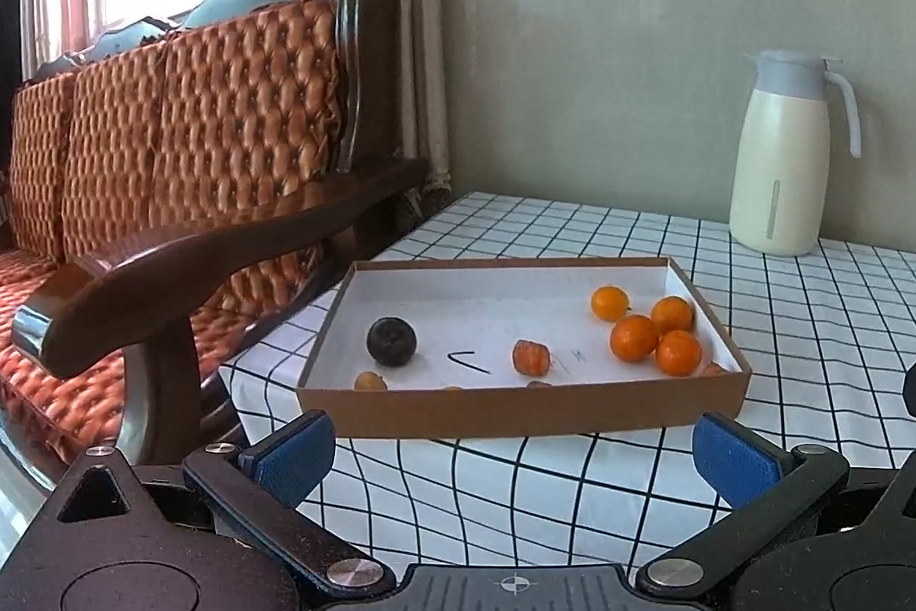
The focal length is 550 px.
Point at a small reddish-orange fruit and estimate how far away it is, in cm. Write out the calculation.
Location: (635, 334)
Opposite edges: (615, 356), (651, 320)
Size in the image = √((651 - 615)² + (356 - 320)²) = 51 px
True size ≈ 4.3 cm
Distance from the camera = focal length × true size / size in the image = 550 × 4.3 / 51 = 46.4 cm
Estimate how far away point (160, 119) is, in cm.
91.5
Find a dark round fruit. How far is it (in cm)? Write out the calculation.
Location: (392, 341)
Opposite edges: (366, 341), (416, 341)
Size in the image = 416 - 366 = 50 px
True size ≈ 4.3 cm
Distance from the camera = focal length × true size / size in the image = 550 × 4.3 / 50 = 47.3 cm
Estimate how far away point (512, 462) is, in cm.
37.3
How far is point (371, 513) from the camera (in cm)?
41.5
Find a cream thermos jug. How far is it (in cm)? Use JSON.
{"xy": [781, 169], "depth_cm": 63.9}
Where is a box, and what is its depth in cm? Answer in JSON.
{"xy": [469, 311], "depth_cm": 54.7}
